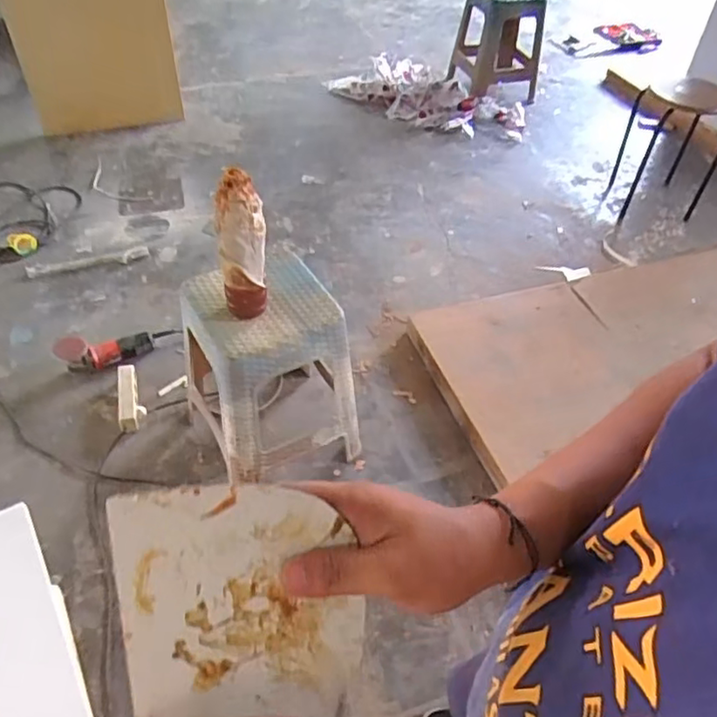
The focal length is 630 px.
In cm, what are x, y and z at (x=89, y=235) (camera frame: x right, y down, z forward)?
(-94.0, -42.8, 219.3)

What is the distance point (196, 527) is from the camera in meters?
0.307

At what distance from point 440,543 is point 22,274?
6.987 feet

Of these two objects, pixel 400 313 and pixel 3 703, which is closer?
pixel 3 703

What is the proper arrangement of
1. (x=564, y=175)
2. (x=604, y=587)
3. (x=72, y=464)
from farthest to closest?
(x=564, y=175) > (x=72, y=464) > (x=604, y=587)

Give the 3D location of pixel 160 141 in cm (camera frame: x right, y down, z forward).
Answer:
(-81.3, -88.8, 257.3)

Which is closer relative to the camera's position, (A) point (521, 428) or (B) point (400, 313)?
(A) point (521, 428)

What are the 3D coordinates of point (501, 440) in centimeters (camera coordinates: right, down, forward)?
(36.6, 20.8, 160.3)

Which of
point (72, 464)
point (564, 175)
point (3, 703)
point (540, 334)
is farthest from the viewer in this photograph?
point (564, 175)

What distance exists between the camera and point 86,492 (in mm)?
1497

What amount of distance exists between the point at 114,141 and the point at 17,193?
0.437m

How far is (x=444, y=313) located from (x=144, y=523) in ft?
5.540

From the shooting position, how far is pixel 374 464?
5.302 ft

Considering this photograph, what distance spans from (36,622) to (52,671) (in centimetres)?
5.9

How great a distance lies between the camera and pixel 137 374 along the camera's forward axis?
5.668ft

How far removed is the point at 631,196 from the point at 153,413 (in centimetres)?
203.2

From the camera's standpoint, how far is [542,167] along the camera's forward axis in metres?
2.733

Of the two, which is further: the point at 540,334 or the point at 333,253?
the point at 333,253

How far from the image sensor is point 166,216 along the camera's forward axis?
7.561 ft

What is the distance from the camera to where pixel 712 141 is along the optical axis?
2.501 metres

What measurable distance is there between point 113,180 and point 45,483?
1365 mm

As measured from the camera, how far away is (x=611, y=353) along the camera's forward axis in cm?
174.0

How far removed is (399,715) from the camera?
119.5 cm
